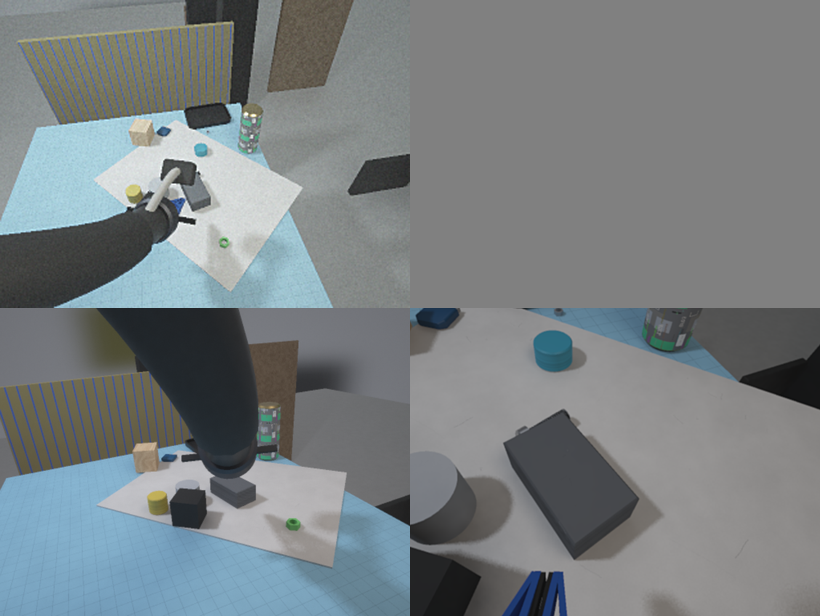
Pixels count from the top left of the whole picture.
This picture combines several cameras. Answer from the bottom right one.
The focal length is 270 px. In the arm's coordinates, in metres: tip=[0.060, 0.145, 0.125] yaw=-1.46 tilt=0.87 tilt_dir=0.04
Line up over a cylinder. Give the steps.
Cylinder: pixel (423, 498)
Spot straight below the gripper: (558, 599)
Gap right in the image ~ -0.073 m
Gap up in the image ~ 0.042 m
Image right, in the arm's axes = (cos(yaw), sin(yaw)) = (cos(-1.46), sin(-1.46)) = (0.111, -0.994)
Image up, in the arm's axes = (-sin(yaw), cos(yaw)) = (0.994, 0.111)
Move = gap right * image right + gap up * image up = -0.073 * (0.111, -0.994) + 0.042 * (0.994, 0.111) = (0.034, 0.077) m
Target = tip + move = (0.060, 0.145) + (0.034, 0.077) = (0.094, 0.222) m
Distance to move = sqrt(0.034**2 + 0.077**2) = 0.084 m
Lined up before moving (within 0.02 m)? 0.084 >= 0.02, so no
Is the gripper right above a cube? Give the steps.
Cube: pixel (412, 582)
Spot straight below the gripper: (558, 599)
Gap right in the image ~ -0.059 m
Gap up in the image ~ 0.001 m
Image right, in the arm's axes = (cos(yaw), sin(yaw)) = (cos(-1.46), sin(-1.46)) = (0.111, -0.994)
Image up, in the arm's axes = (-sin(yaw), cos(yaw)) = (0.994, 0.111)
Move = gap right * image right + gap up * image up = -0.059 * (0.111, -0.994) + 0.001 * (0.994, 0.111) = (-0.006, 0.059) m
Target = tip + move = (0.060, 0.145) + (-0.006, 0.059) = (0.054, 0.204) m
Distance to move = sqrt((-0.006)**2 + 0.059**2) = 0.059 m
Lined up (within 0.02 m)? 0.059 >= 0.02, so no
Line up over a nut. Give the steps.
Nut: pixel (558, 311)
Spot straight below the gripper: (558, 599)
Gap right in the image ~ -0.024 m
Gap up in the image ~ 0.288 m
Image right, in the arm's axes = (cos(yaw), sin(yaw)) = (cos(-1.46), sin(-1.46)) = (0.111, -0.994)
Image up, in the arm's axes = (-sin(yaw), cos(yaw)) = (0.994, 0.111)
Move = gap right * image right + gap up * image up = -0.024 * (0.111, -0.994) + 0.288 * (0.994, 0.111) = (0.284, 0.056) m
Target = tip + move = (0.060, 0.145) + (0.284, 0.056) = (0.344, 0.201) m
Distance to move = sqrt(0.284**2 + 0.056**2) = 0.289 m
Lined up before moving (within 0.02 m)? 0.289 >= 0.02, so no
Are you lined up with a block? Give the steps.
Block: pixel (571, 483)
Spot straight below the gripper: (558, 599)
Gap right in the image ~ 0.004 m
Gap up in the image ~ 0.056 m
Image right, in the arm's axes = (cos(yaw), sin(yaw)) = (cos(-1.46), sin(-1.46)) = (0.111, -0.994)
Image up, in the arm's axes = (-sin(yaw), cos(yaw)) = (0.994, 0.111)
Move = gap right * image right + gap up * image up = 0.004 * (0.111, -0.994) + 0.056 * (0.994, 0.111) = (0.056, 0.002) m
Target = tip + move = (0.060, 0.145) + (0.056, 0.002) = (0.116, 0.147) m
Distance to move = sqrt(0.056**2 + 0.002**2) = 0.056 m
Lined up (within 0.02 m)? 0.056 >= 0.02, so no
